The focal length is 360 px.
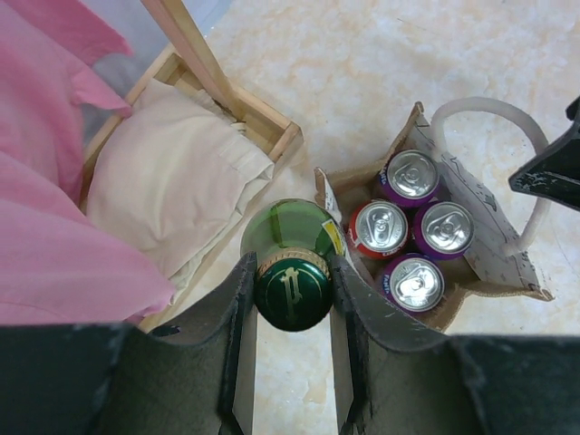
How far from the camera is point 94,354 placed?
0.110 feet

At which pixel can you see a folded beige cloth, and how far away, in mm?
(172,195), 448 mm

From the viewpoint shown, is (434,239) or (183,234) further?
(183,234)

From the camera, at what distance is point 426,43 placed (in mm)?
518

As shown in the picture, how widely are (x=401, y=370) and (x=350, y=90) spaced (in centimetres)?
53.4

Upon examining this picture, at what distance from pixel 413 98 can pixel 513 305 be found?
1.026ft

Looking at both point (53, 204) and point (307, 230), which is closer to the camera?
point (307, 230)

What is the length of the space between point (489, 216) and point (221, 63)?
0.439 metres

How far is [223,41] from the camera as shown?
1.826 feet

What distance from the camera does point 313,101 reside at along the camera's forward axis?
1.721 feet

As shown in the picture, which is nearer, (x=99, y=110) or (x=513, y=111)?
(x=513, y=111)

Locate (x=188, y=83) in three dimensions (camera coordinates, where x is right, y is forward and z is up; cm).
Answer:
(-16.1, 53.2, 20.3)

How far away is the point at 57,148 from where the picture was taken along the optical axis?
41.0 cm

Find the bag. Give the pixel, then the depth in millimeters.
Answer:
(494, 240), 369 millimeters

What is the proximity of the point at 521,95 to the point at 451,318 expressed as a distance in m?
0.362

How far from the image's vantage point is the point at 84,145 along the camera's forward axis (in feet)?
1.605

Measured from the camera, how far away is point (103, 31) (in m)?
0.417

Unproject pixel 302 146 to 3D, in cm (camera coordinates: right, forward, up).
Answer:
(1.1, 51.7, 10.5)

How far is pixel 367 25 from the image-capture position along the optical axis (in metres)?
0.533
